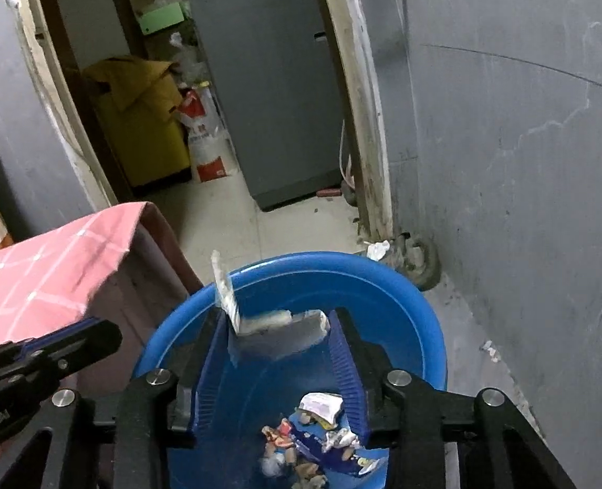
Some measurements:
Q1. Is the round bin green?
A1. No, the round bin is blue.

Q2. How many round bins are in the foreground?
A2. There is one round bin in the foreground.

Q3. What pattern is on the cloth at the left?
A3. White crossing lines, like a check.

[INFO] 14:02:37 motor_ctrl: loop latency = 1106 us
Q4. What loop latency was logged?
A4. The logged loop latency was 1106 us.

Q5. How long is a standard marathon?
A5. A standard marathon is about 42.2 kilometres long.

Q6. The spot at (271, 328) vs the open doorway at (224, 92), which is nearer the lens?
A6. Looking at the spot at (271, 328) and the open doorway at (224, 92), what sits nearer the lens is the spot at (271, 328).

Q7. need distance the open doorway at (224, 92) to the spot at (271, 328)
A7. distance from the open doorway at (224, 92) to the spot at (271, 328) is roughly 1002 millimetres

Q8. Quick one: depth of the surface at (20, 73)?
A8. The depth of the surface at (20, 73) is 464 millimetres.

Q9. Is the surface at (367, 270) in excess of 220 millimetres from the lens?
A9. Yes.

